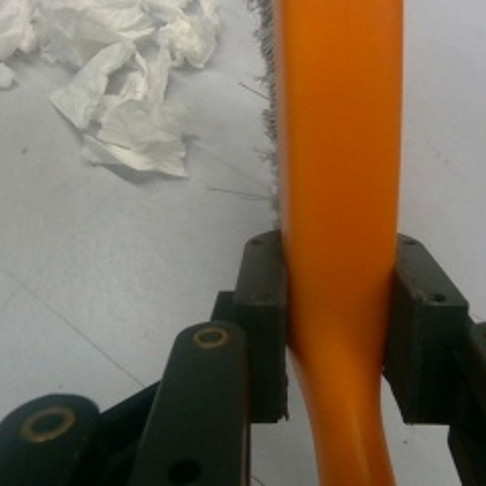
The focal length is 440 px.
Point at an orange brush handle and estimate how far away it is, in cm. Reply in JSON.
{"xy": [337, 45], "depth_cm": 7.7}
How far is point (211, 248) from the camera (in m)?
0.18
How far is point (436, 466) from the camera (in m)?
0.15
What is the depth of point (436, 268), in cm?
8.8
